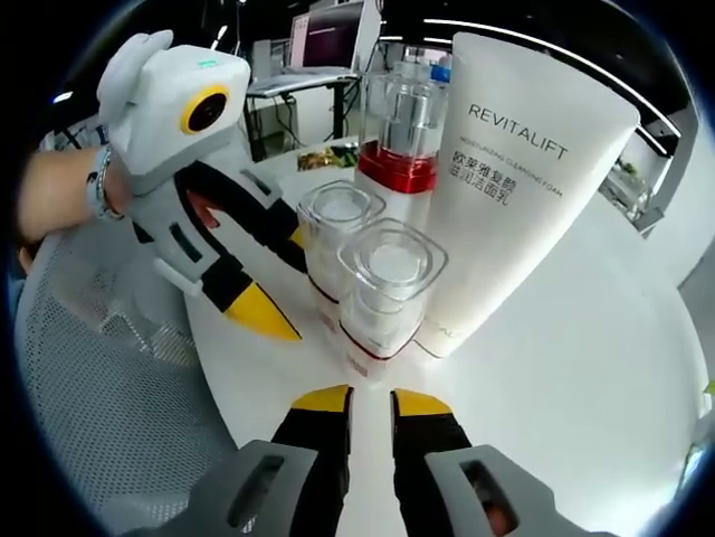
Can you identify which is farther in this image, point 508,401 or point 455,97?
point 508,401

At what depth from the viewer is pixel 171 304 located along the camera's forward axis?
6.82 inches

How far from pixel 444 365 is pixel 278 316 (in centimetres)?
12.4

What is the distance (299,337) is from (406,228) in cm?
9.8

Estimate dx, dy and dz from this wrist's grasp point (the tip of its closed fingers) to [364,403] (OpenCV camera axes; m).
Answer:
(-0.017, 0.029, 0.019)

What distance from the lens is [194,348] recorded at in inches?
6.36

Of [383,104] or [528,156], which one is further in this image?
[383,104]

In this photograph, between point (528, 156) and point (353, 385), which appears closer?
point (528, 156)

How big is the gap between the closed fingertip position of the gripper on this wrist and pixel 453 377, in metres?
0.063

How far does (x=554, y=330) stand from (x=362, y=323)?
0.226 metres

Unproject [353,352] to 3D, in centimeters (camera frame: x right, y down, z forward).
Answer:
(-0.9, 3.4, 10.7)

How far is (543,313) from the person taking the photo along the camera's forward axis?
7.98 inches

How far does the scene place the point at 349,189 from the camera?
0.088m

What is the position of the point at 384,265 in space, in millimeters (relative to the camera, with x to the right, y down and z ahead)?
(3, -4, 68)

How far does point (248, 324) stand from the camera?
11.3cm

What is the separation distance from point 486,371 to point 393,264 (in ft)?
0.496

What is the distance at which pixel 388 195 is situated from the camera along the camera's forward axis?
0.311ft

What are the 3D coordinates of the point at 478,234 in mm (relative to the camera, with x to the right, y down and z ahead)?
(36, -16, 74)

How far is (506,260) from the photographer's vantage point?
0.072m

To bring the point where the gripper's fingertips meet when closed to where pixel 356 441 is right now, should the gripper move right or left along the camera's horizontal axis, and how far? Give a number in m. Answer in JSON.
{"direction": "left", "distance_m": 0.022}

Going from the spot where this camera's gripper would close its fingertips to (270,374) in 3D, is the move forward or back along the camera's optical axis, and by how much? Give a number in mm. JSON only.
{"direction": "forward", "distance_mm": 26}

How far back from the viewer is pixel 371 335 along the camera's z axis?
0.276ft

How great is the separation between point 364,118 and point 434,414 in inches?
5.25

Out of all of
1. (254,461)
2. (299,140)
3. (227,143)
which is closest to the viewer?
(254,461)

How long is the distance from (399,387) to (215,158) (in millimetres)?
197

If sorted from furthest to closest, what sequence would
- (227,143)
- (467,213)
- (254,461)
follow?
(227,143) > (467,213) > (254,461)

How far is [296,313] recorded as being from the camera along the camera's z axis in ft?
0.608
